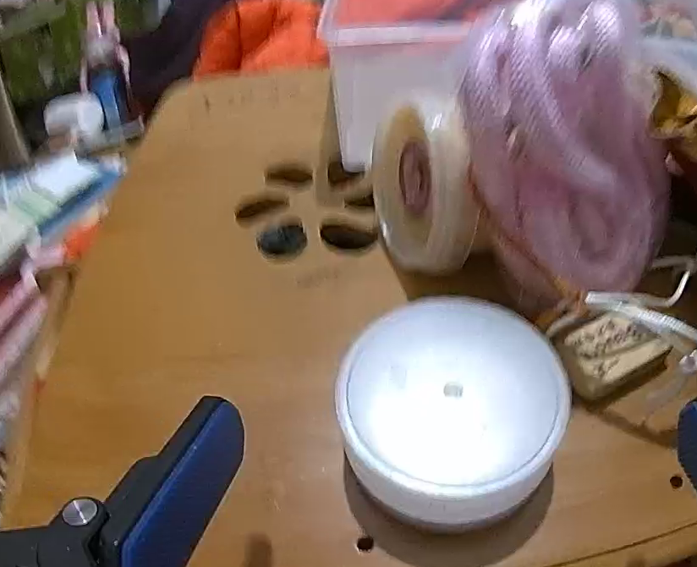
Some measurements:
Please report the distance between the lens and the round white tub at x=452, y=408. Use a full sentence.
The round white tub at x=452, y=408 appears at a camera distance of 0.126 m.
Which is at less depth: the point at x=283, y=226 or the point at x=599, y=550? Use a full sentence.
The nearer to the camera, of the point at x=283, y=226 and the point at x=599, y=550, is the point at x=599, y=550.
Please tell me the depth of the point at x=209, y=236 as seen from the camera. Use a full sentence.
The point at x=209, y=236 sits 0.232 m from the camera.
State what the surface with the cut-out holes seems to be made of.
It seems to be made of wood.
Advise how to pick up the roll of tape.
Grip it firmly across its two flat sides and lift it slowly, so the bundle leaning against it doesn't topple.
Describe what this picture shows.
A cluttered wooden surface with a flower-like pattern of cut-out holes holds a round white object, a roll of clear tape, a pink mesh bundle and a white container, with blue and black gripper fingers at the edges.
